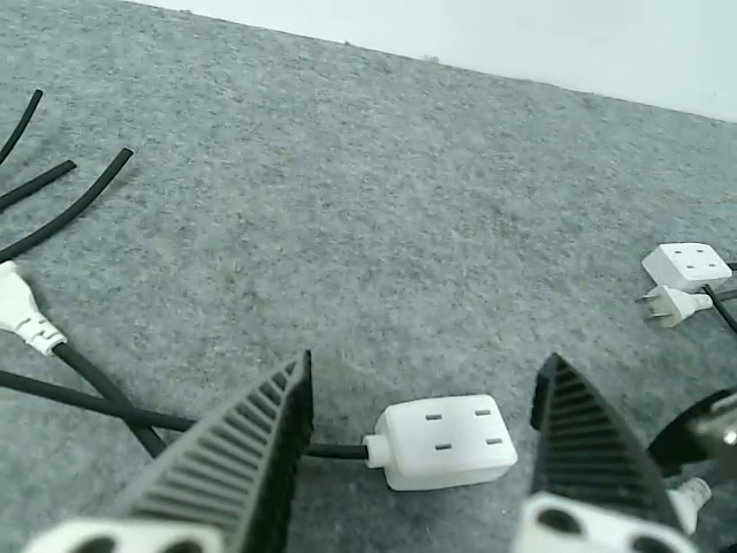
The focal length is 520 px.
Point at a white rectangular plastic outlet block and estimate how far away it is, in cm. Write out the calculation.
Location: (443, 440)
Edges: (369, 452), (508, 433)
Apparent span = √((508 - 369)² + (452 - 433)²) = 140 px
Physical span ≈ 5.4 cm
Distance from the camera = focal length × physical span / apparent span = 520 × 5.4 / 140 = 20.1 cm
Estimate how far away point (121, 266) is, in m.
0.226
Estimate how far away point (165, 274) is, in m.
0.229
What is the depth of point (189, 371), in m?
0.203
